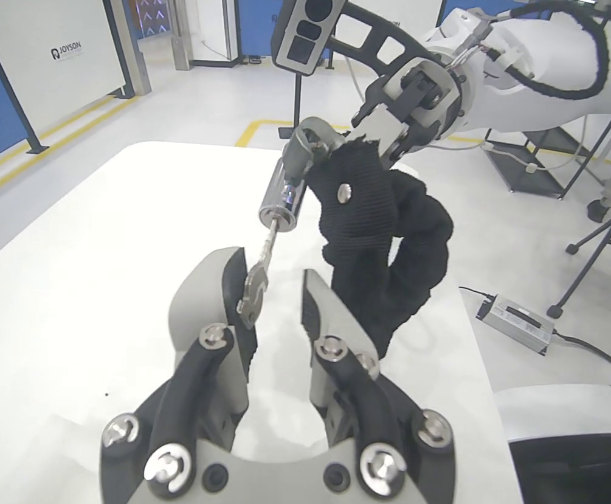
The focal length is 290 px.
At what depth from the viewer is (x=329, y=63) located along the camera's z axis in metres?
4.03

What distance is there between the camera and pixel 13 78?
195.2cm

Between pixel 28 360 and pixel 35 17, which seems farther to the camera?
pixel 35 17

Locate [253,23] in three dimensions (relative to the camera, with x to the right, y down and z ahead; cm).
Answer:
(-68.5, -301.4, 385.1)

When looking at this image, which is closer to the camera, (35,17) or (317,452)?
(317,452)

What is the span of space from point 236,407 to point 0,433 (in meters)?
0.27

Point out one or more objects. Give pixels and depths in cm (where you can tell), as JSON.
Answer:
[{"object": "key", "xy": [252, 297], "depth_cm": 10.9}, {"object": "silver cylinder", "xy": [283, 189], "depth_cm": 13.1}, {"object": "grey power adapter", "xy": [514, 315], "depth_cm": 119.8}, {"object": "black fabric-covered cable", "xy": [380, 244]}]

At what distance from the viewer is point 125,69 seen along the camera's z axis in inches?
116.22

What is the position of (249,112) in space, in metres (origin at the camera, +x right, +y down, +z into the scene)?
(-0.555, -1.390, 2.912)

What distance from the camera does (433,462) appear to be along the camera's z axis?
0.209 feet

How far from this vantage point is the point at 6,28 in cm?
181.1

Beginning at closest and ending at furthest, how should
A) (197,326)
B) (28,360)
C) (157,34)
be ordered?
(197,326) → (28,360) → (157,34)

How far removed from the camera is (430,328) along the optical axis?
0.31 metres

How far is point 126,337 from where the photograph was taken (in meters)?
0.27

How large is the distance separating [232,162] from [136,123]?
9.161 feet

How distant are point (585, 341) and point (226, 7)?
4.66 m

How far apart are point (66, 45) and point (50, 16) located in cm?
22.9

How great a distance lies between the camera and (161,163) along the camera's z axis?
54.2 cm
